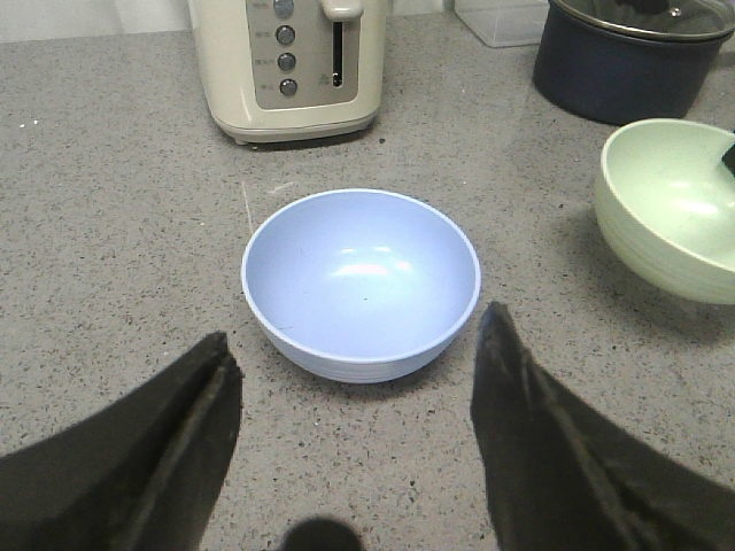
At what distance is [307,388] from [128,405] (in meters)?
0.245

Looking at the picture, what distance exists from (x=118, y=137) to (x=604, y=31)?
0.429 metres

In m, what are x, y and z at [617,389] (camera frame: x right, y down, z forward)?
(0.143, 0.080, 0.326)

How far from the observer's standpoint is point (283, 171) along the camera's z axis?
46.8 centimetres

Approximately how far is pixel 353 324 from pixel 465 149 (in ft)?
0.735

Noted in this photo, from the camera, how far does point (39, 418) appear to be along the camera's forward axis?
301 millimetres

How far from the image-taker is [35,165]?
18.18 inches

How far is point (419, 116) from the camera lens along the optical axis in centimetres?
53.9

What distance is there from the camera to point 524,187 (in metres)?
0.463

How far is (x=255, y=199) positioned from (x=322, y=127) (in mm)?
86

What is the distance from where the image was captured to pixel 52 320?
0.348m

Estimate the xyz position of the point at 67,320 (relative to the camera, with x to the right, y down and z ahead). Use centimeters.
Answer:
(-18.5, 4.4, 34.9)

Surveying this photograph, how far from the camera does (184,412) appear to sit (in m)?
0.088

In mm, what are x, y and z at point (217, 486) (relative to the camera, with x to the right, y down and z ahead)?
(-28, 43, 104)

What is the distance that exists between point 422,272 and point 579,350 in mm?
107

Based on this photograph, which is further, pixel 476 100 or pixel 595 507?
pixel 476 100

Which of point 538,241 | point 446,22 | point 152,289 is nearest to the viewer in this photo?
point 152,289

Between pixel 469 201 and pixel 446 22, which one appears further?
pixel 446 22

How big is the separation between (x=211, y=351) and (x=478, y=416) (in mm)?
54

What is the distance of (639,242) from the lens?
311 mm

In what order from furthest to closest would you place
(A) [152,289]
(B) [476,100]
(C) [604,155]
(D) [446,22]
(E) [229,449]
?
(D) [446,22] > (B) [476,100] > (A) [152,289] > (C) [604,155] > (E) [229,449]

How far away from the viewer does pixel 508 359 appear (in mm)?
102

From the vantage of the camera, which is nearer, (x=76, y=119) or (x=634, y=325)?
(x=634, y=325)
